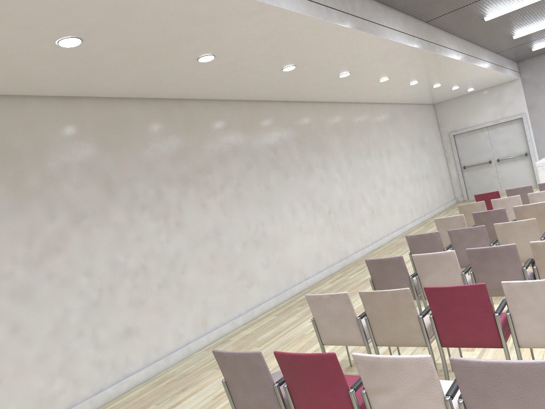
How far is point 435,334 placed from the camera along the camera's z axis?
364 centimetres

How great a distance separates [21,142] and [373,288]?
4.16 metres

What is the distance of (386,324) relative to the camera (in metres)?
3.85

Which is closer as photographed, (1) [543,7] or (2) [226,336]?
(2) [226,336]

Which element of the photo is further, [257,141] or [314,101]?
[314,101]

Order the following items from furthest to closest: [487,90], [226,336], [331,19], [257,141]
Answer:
[487,90] → [257,141] → [226,336] → [331,19]

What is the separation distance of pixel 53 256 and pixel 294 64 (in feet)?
12.9

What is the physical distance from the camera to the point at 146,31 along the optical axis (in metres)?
4.18

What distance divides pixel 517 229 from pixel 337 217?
482 cm

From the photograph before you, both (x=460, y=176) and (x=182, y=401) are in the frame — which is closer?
(x=182, y=401)

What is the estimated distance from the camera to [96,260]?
5.51 metres

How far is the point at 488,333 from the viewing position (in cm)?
341

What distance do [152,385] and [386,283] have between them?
2.92 metres

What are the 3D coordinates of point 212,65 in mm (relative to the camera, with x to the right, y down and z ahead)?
(-721, -1675, 5684)

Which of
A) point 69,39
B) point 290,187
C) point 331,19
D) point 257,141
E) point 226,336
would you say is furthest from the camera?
point 290,187

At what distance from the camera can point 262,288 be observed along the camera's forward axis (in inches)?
304

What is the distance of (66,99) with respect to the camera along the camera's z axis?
5564 mm

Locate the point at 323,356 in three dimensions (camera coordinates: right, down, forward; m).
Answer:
(0.29, 0.87, 2.70)

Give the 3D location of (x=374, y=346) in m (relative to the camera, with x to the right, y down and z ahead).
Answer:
(0.86, 1.20, 4.00)

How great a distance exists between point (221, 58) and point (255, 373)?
12.2ft

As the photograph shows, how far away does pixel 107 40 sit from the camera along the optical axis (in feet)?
13.7

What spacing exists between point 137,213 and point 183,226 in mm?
772

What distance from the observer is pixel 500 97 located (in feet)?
49.7
